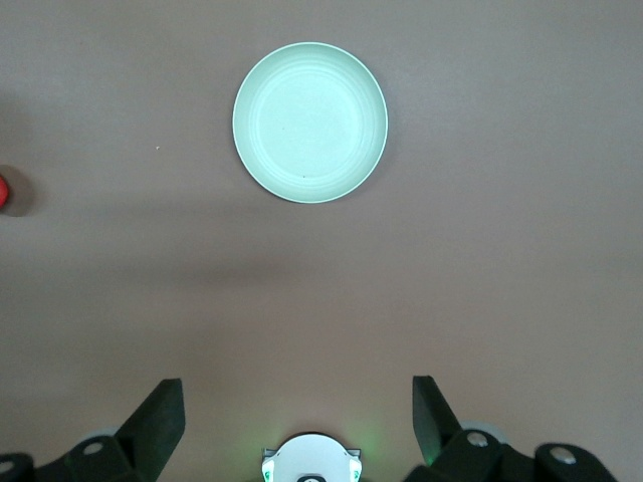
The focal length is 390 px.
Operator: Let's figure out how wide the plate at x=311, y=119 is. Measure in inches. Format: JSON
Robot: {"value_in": 9.0}
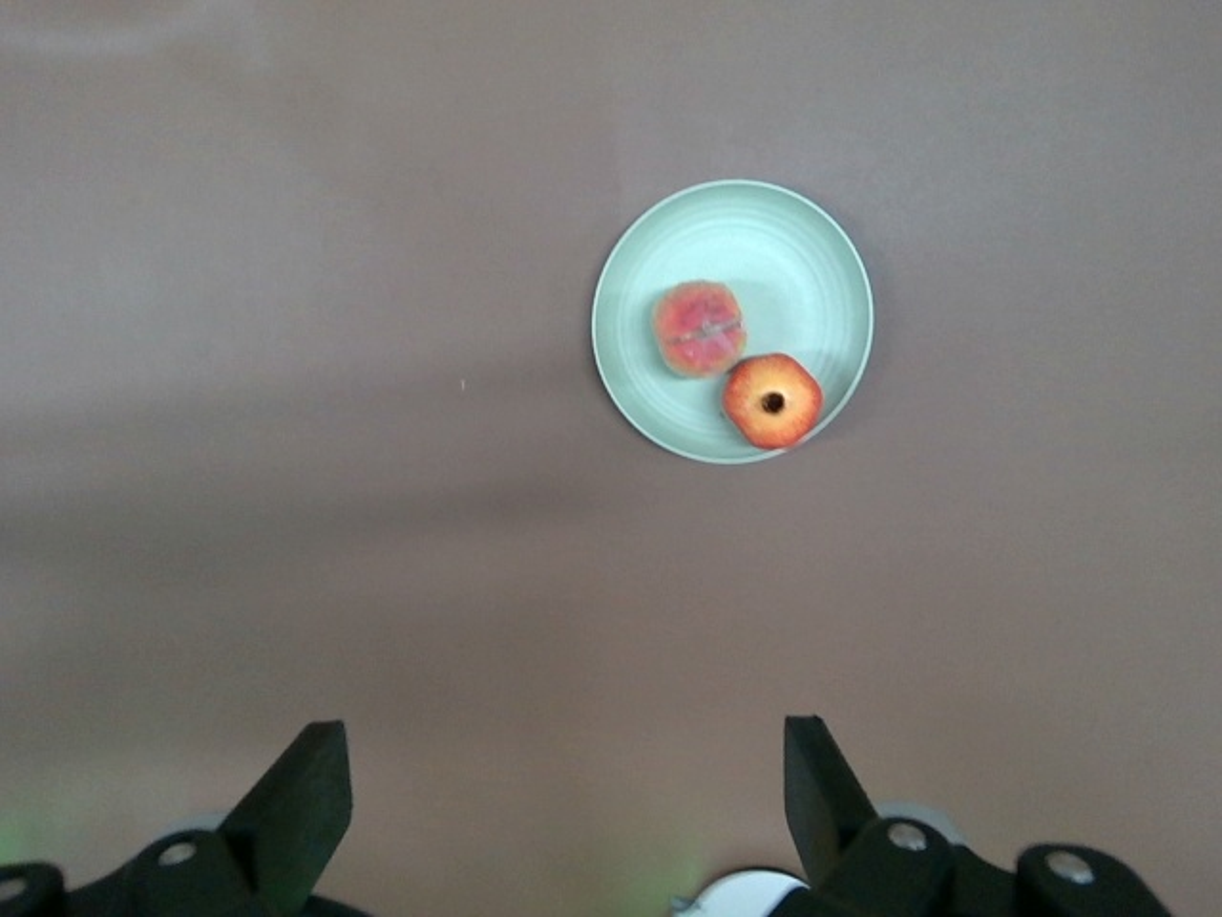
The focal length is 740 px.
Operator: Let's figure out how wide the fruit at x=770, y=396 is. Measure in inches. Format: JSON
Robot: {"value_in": 2.9}
